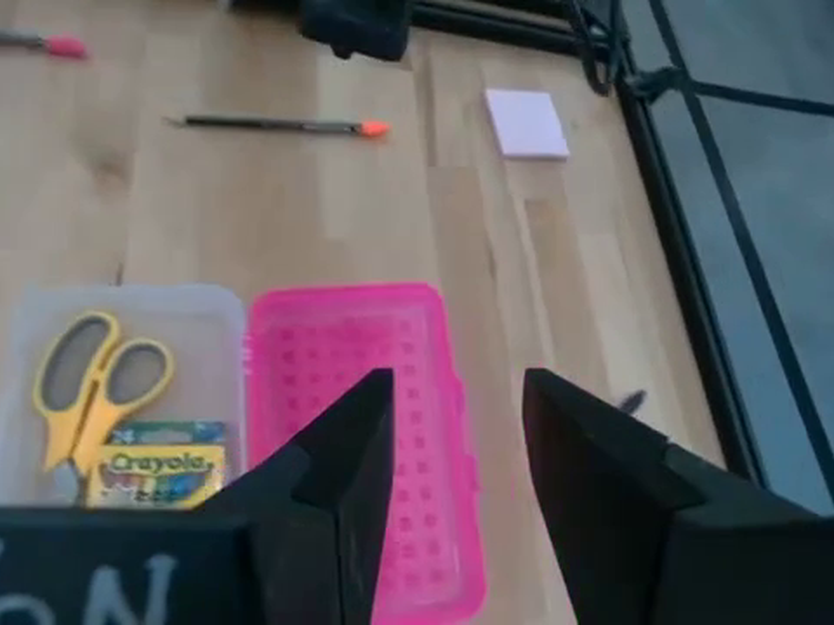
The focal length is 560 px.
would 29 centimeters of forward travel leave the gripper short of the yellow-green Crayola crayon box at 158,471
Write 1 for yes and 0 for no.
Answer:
0
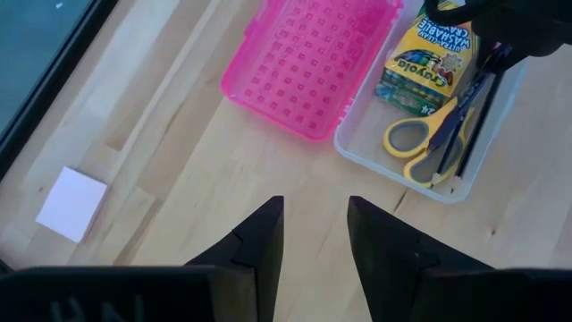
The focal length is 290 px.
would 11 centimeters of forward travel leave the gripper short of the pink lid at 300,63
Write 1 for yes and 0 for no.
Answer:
1
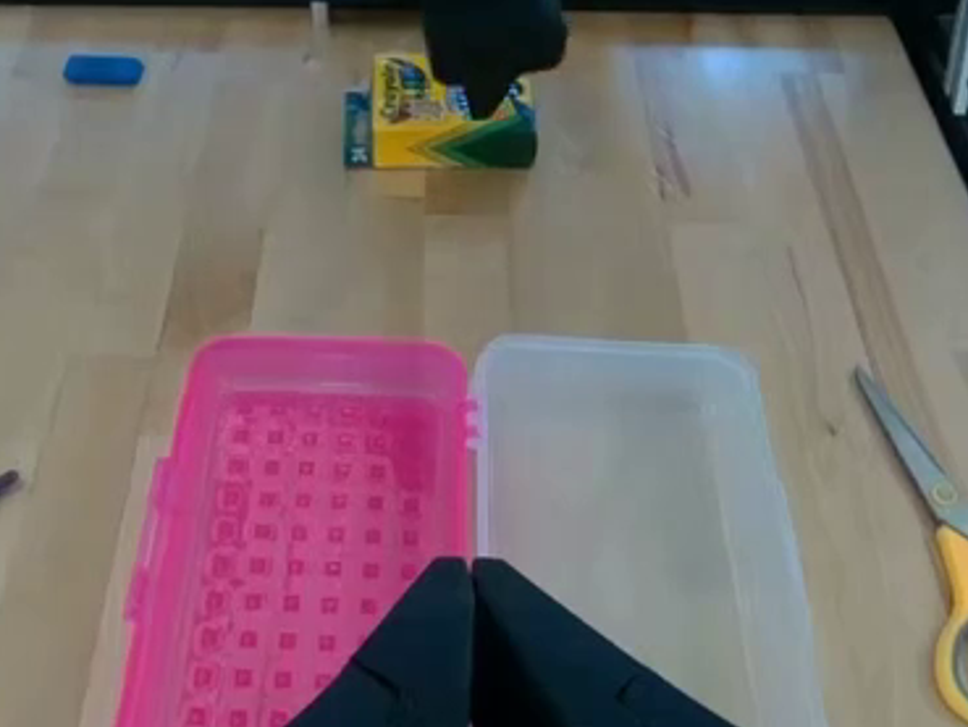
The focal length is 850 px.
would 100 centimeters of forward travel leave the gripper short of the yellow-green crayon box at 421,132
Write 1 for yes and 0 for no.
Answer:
0
